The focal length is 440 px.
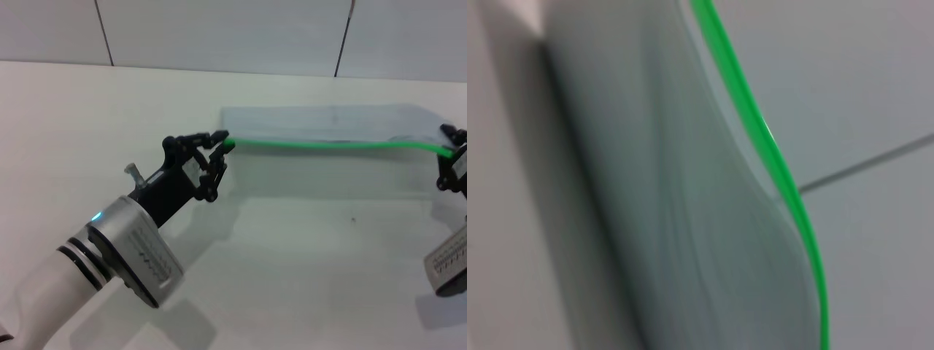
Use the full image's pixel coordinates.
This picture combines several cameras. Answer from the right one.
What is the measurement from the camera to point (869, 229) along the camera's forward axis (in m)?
0.360

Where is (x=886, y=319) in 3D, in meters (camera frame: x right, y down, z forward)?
(0.142, 0.112, 0.348)

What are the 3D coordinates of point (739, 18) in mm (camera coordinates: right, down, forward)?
(31, -145, 408)

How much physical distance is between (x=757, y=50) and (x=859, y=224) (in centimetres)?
17.7

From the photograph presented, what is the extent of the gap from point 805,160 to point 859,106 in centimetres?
6.5

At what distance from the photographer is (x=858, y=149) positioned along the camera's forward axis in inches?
14.62

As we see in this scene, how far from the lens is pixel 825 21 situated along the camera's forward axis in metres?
0.398

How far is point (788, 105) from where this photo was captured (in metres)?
0.387

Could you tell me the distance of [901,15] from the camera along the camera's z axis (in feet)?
1.271

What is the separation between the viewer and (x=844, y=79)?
383 mm

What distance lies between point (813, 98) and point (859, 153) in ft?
0.200

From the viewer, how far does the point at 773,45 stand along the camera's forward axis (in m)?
0.400

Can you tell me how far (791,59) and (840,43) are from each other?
4.4 centimetres

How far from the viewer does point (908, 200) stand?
35.9 centimetres

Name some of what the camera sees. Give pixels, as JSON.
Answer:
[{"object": "curved bag", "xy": [686, 218]}]
